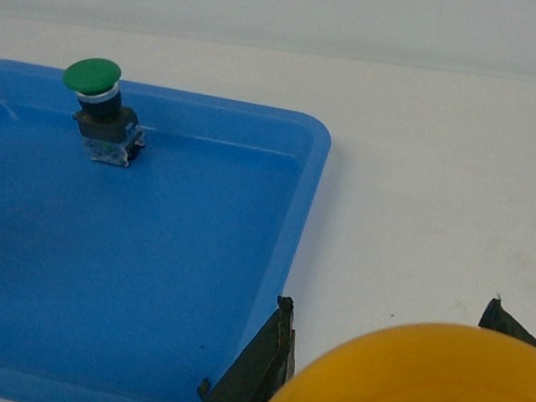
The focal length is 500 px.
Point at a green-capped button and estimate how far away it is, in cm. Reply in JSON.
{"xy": [91, 75], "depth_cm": 34.0}
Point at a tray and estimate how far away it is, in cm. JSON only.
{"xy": [100, 287], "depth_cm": 31.4}
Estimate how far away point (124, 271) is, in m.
0.323
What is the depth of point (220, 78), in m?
0.492
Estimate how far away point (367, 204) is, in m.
0.386
